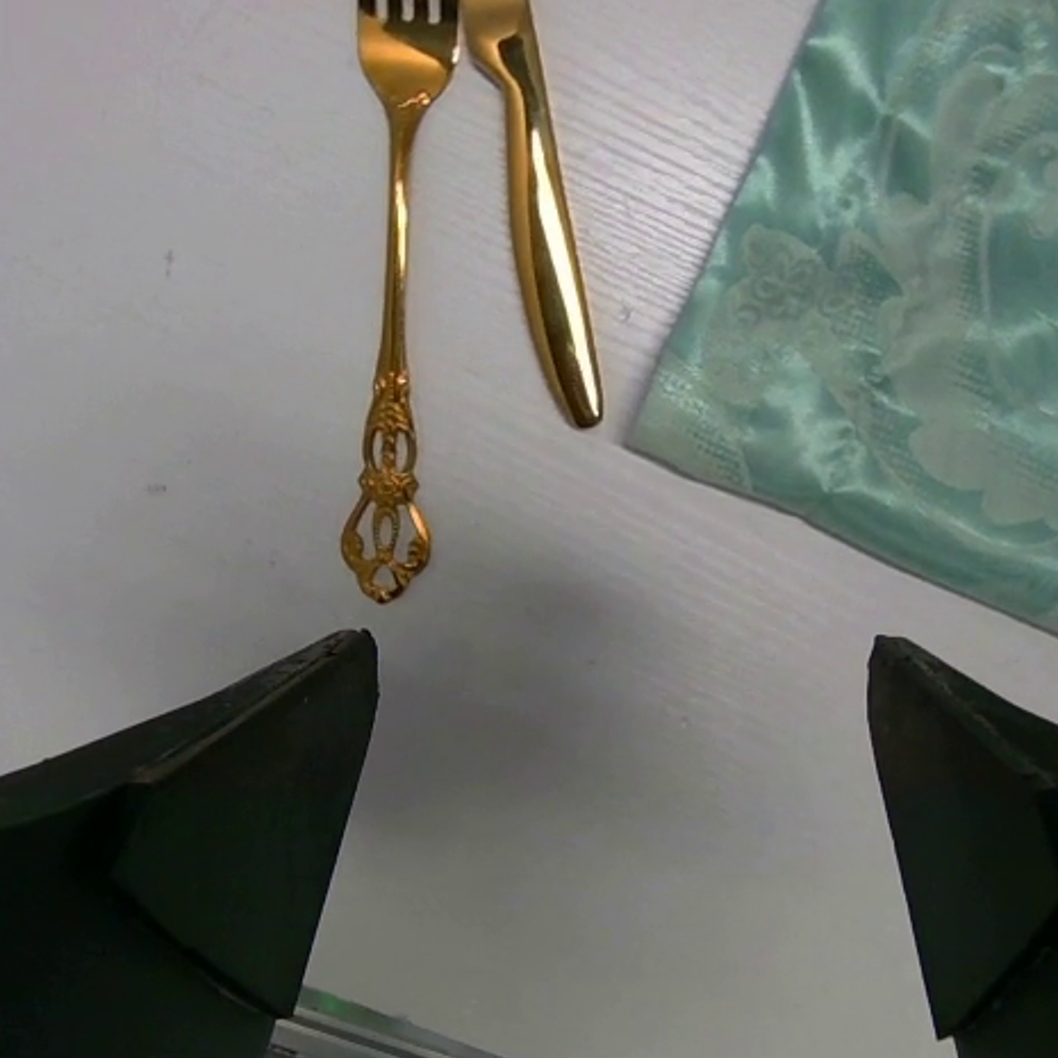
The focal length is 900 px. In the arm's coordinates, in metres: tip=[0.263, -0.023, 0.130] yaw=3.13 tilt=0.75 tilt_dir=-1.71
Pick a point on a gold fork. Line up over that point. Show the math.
Gold fork: at (406, 39)
Where the gripper would land: (590, 553)
Gap right in the image ≈ -0.048 m
Gap up in the image ≈ 0.140 m
Image right, in the arm's axes = (cos(yaw), sin(yaw)) = (cos(3.13), sin(3.13)) = (-1.000, 0.012)
Image up, in the arm's axes = (-sin(yaw), cos(yaw)) = (-0.012, -1.000)
Move = gap right × image right + gap up × image up = -0.048 × (-1.000, 0.012) + 0.140 × (-0.012, -1.000) = (0.046, -0.141) m
New position = tip + move = (0.263, -0.023) + (0.046, -0.141) = (0.309, -0.164) m
Length of the move = √(0.046² + (-0.141)²) = 0.148 m
Lined up to begin with (within 0.02 m)? 0.148 ≥ 0.02, so no
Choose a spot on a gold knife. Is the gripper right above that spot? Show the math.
Gold knife: at (547, 271)
Where the gripper would land: (590, 553)
Gap right in the image ≈ -0.011 m
Gap up in the image ≈ 0.081 m
Image right, in the arm's axes = (cos(yaw), sin(yaw)) = (cos(3.13), sin(3.13)) = (-1.000, 0.012)
Image up, in the arm's axes = (-sin(yaw), cos(yaw)) = (-0.012, -1.000)
Move = gap right × image right + gap up × image up = -0.011 × (-1.000, 0.012) + 0.081 × (-0.012, -1.000) = (0.010, -0.081) m
New position = tip + move = (0.263, -0.023) + (0.010, -0.081) = (0.273, -0.104) m
Length of the move = √(0.010² + (-0.081)²) = 0.082 m
Lined up (within 0.02 m)? 0.082 ≥ 0.02, so no
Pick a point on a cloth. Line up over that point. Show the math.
Cloth: at (1038, 319)
Where the gripper would land: (590, 553)
Gap right in the image ≈ 0.129 m
Gap up in the image ≈ 0.069 m
Image right, in the arm's axes = (cos(yaw), sin(yaw)) = (cos(3.13), sin(3.13)) = (-1.000, 0.012)
Image up, in the arm's axes = (-sin(yaw), cos(yaw)) = (-0.012, -1.000)
Move = gap right × image right + gap up × image up = 0.129 × (-1.000, 0.012) + 0.069 × (-0.012, -1.000) = (-0.130, -0.067) m
New position = tip + move = (0.263, -0.023) + (-0.130, -0.067) = (0.133, -0.090) m
Length of the move = √((-0.130)² + (-0.067)²) = 0.146 m
Lined up to begin with (within 0.02 m)? 0.146 ≥ 0.02, so no
